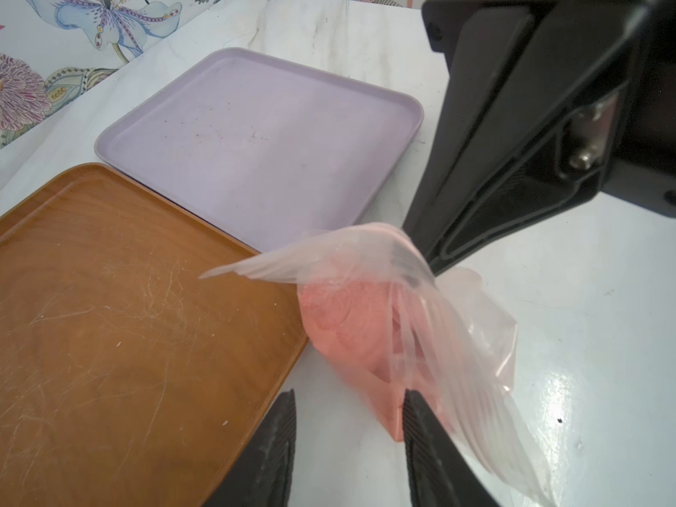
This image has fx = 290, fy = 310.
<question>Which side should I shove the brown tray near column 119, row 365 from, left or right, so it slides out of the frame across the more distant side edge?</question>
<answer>left</answer>
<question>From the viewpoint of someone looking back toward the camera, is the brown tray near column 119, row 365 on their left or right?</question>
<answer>right</answer>
